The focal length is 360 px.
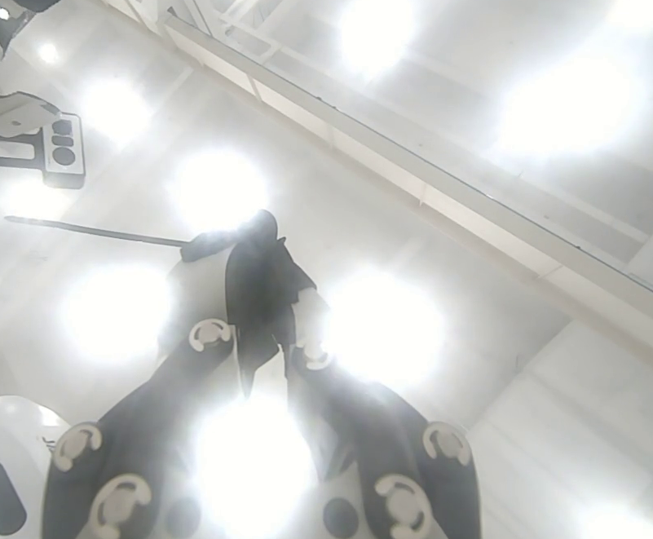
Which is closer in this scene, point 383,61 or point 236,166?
point 383,61

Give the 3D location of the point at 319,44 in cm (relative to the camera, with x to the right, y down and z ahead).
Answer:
(-13.0, -295.3, 471.5)

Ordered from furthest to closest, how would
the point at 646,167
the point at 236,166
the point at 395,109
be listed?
the point at 236,166, the point at 395,109, the point at 646,167

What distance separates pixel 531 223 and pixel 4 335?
678.9 cm

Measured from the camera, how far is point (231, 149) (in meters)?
5.596

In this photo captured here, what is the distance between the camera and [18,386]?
4.692 metres

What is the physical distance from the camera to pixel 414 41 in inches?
170.77

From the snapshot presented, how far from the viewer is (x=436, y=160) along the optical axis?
162.13 inches

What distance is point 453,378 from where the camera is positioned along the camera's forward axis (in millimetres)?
4518

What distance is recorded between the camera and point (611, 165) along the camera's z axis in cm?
374.9

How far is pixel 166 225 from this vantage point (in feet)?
17.769

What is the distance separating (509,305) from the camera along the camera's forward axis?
4.322m

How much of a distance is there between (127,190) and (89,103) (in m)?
1.663

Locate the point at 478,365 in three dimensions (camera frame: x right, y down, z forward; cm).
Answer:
(163.2, 106.3, 442.1)

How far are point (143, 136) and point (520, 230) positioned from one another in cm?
543.3

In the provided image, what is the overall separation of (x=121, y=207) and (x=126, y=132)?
4.201 feet

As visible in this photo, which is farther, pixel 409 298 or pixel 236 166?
pixel 236 166

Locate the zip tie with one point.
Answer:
(94, 231)
